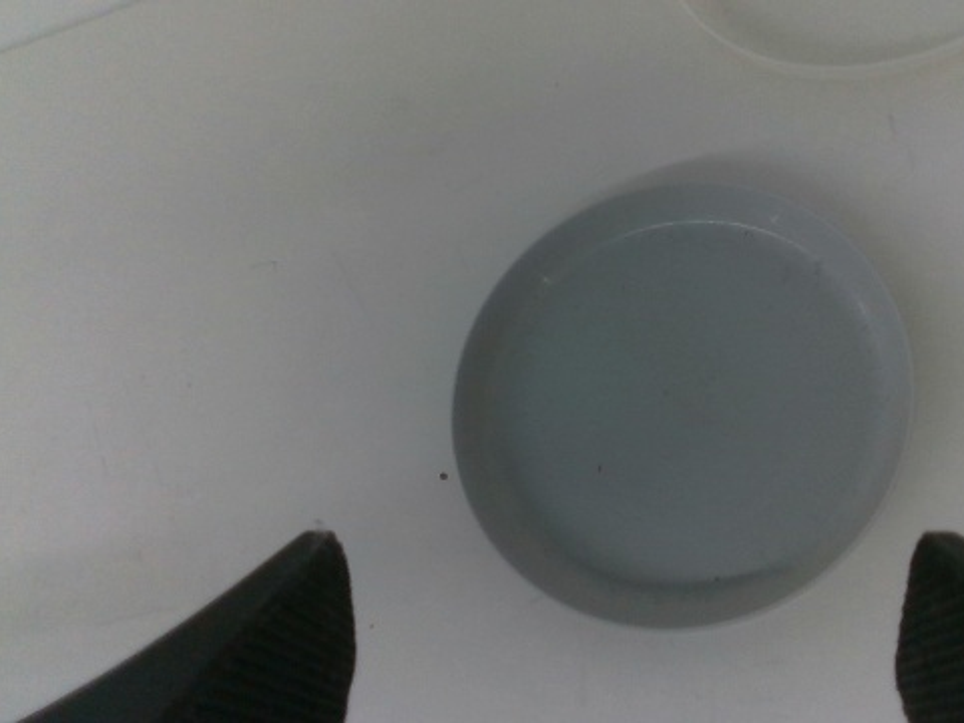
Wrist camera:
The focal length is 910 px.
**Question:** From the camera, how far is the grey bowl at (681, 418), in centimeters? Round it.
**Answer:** 38

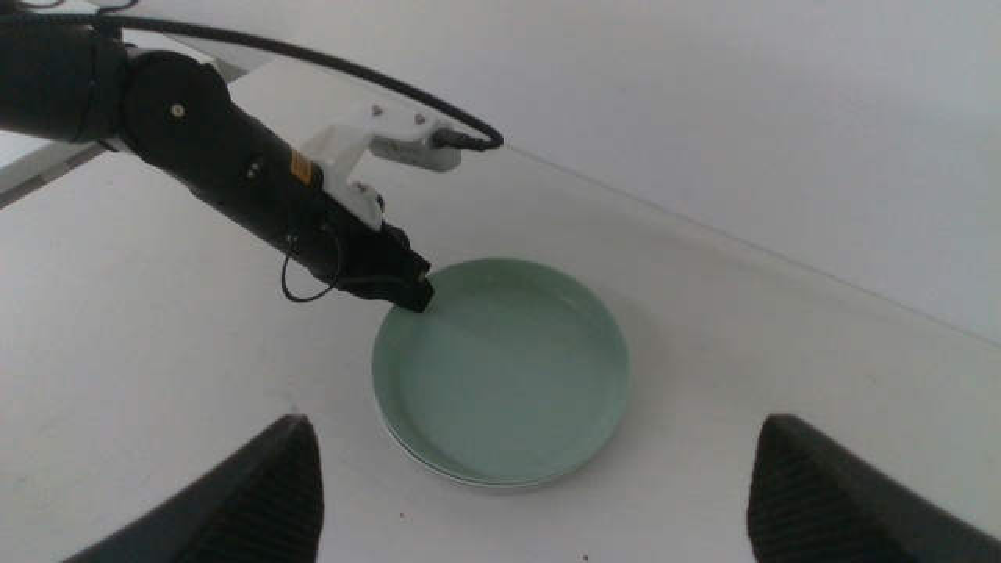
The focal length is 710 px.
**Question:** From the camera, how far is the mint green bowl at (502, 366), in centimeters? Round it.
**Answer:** 55

